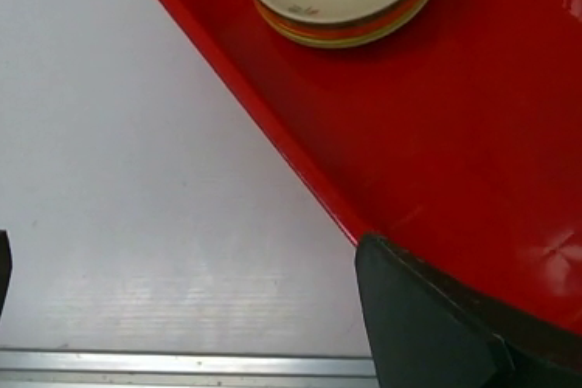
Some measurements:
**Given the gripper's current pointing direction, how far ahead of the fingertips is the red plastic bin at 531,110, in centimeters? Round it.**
Approximately 23 cm

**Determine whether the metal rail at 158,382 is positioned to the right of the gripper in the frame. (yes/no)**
No

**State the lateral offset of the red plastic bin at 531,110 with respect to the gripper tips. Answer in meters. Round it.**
Right by 0.24 m

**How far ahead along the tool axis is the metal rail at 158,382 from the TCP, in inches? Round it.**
Approximately 4 in

